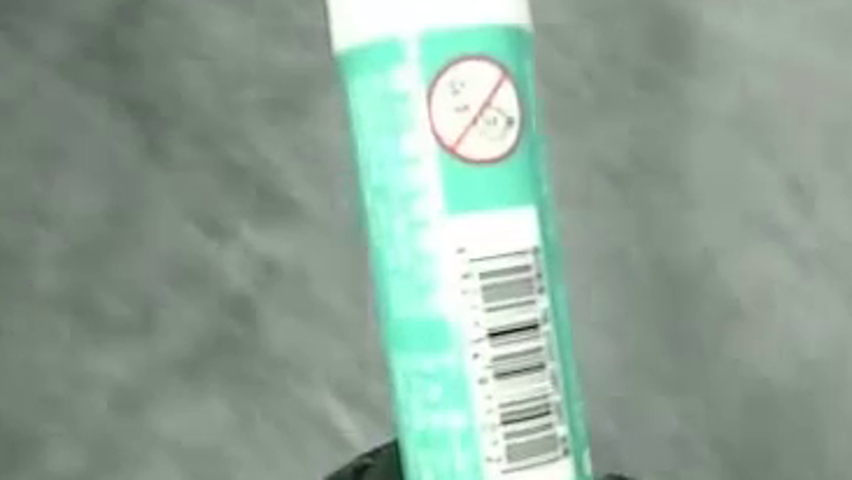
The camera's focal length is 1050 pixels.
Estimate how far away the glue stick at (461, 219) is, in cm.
12.0
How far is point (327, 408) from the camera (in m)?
0.17
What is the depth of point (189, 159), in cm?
16.9
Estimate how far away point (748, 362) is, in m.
0.18
